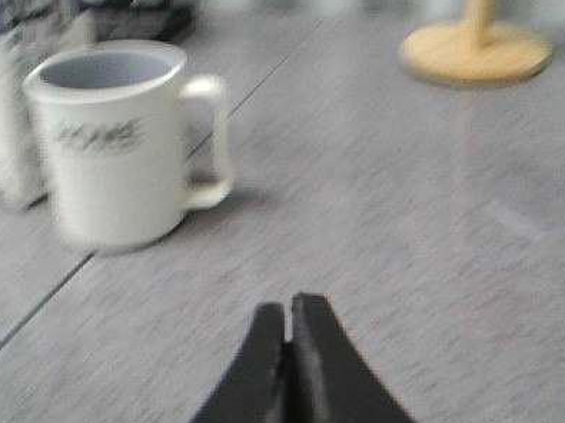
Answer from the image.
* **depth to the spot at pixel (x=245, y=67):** 66.1cm.
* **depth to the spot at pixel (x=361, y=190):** 45.8cm.
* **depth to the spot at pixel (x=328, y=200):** 44.9cm.
